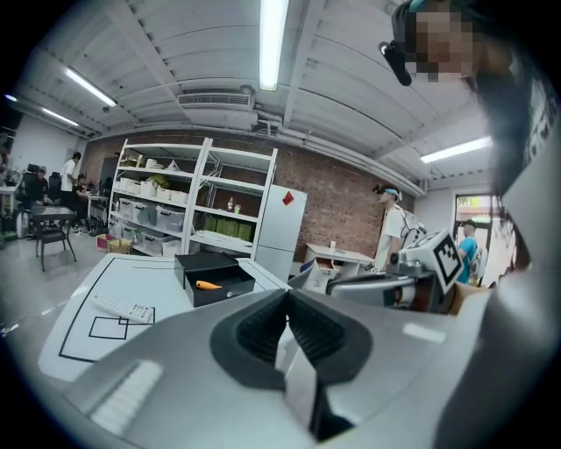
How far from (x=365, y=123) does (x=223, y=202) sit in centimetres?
278.4

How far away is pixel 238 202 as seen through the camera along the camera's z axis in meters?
2.284

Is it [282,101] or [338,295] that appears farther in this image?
[282,101]

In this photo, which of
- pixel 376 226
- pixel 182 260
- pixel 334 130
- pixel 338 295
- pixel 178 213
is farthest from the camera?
pixel 376 226

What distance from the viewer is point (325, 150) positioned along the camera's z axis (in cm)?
213.6

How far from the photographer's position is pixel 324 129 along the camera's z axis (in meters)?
2.087

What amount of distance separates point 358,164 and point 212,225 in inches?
114.01

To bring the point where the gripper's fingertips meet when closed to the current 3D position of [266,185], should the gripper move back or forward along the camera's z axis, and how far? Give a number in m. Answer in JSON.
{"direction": "forward", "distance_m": 1.561}

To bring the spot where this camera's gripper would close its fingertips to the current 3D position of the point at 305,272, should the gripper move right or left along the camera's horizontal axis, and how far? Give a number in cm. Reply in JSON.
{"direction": "right", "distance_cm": 16.2}

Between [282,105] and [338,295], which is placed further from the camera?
[282,105]

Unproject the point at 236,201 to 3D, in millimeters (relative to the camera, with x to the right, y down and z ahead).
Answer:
(-832, -401, 2278)

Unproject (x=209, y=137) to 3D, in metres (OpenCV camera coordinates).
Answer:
(-1.476, -1.737, 2.175)

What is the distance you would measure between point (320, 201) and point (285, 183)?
749 millimetres

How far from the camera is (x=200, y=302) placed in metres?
0.328

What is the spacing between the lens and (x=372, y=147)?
7.075 feet

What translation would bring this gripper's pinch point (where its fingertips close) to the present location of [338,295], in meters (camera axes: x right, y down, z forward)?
(0.054, 0.026, 0.020)

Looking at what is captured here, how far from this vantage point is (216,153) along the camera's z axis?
1.699 meters

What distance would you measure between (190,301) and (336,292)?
0.436 m

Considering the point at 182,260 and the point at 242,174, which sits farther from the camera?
the point at 242,174

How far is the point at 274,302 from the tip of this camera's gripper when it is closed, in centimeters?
3.9

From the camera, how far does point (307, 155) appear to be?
7.844 feet

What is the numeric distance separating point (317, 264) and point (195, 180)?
2.137 metres

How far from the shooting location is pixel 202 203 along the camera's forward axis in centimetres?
219.9

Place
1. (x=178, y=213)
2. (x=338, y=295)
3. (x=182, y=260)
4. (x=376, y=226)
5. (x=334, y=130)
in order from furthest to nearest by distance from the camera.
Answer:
(x=376, y=226) > (x=334, y=130) > (x=178, y=213) > (x=182, y=260) > (x=338, y=295)

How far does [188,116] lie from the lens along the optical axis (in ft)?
5.597

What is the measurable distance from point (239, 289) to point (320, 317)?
1.498 ft

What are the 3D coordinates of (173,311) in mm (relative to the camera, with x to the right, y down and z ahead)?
(-301, 245, 263)
